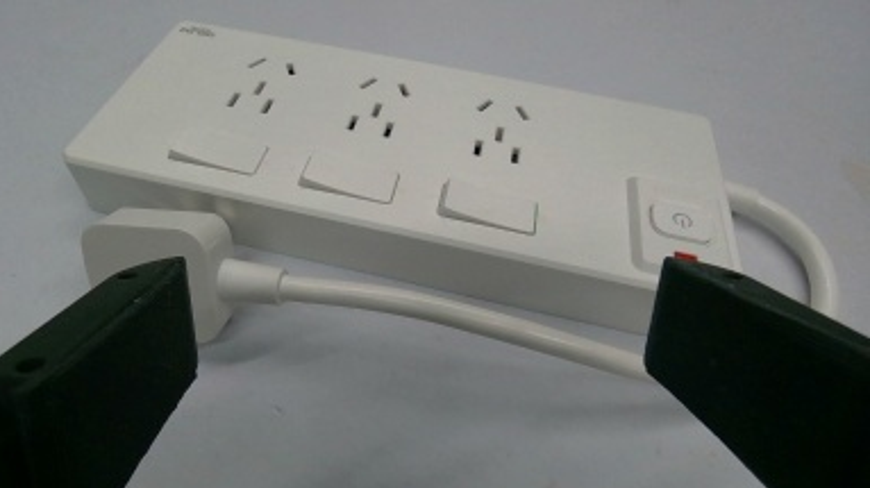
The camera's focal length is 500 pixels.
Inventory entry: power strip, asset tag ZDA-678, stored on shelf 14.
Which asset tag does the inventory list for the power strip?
The power strip's asset tag is ZDA-678.
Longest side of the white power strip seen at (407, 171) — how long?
21.2 centimetres
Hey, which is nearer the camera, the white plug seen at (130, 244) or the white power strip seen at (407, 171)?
the white plug
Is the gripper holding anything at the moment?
No, its jaws are open and nothing is held between them.
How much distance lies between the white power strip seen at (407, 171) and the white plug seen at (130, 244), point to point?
8.4 centimetres
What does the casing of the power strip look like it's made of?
Smooth, hard plastic
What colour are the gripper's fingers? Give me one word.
Black
